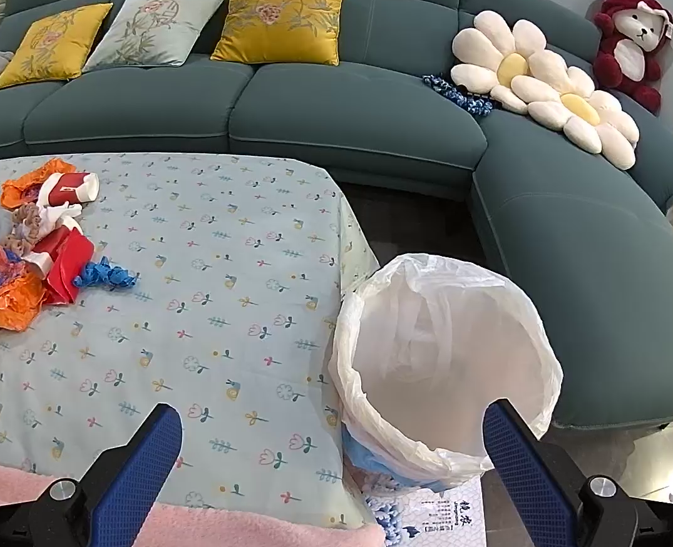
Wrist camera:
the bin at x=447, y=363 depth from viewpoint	0.53 m
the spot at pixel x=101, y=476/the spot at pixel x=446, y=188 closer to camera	the spot at pixel x=101, y=476
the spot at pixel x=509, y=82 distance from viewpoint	1.24 m
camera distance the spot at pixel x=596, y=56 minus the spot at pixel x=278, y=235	0.77 m
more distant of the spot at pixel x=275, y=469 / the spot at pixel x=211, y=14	the spot at pixel x=211, y=14
